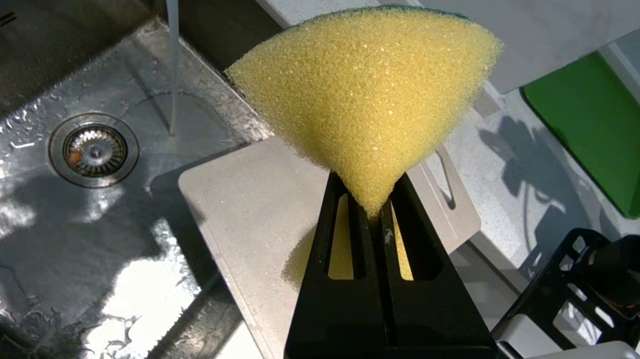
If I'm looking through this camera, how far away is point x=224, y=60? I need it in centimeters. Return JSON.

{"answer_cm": 51.2}

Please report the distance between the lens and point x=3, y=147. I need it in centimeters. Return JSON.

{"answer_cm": 43.0}

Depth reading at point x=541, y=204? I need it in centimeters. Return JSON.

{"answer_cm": 64.8}

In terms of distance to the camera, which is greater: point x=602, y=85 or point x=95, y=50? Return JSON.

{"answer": "point x=602, y=85"}

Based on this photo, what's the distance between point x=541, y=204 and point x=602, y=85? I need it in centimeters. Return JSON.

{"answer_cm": 36.6}

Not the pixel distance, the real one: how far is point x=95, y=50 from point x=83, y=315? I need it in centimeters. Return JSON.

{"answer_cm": 30.2}

